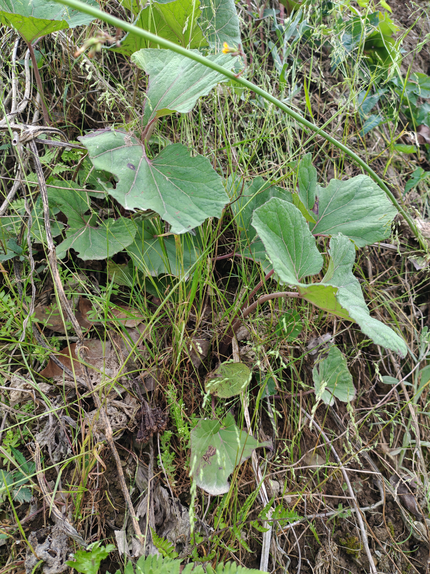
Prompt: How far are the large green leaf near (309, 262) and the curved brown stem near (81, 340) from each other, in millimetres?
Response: About 261mm

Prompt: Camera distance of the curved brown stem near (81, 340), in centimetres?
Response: About 47.7cm

